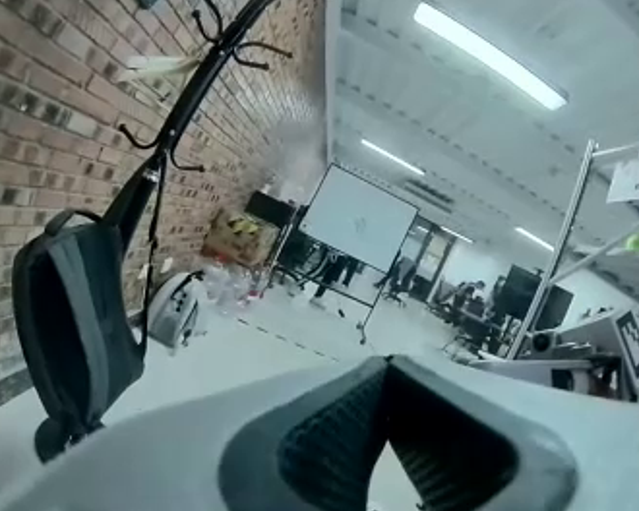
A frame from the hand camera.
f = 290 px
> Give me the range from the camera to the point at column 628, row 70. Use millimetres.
1022 millimetres
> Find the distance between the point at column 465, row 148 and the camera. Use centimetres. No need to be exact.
358 centimetres
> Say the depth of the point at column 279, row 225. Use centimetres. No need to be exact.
282 centimetres
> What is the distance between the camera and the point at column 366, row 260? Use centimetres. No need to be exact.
281 centimetres
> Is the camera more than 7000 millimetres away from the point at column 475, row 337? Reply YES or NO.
NO
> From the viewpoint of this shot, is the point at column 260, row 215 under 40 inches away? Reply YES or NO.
NO
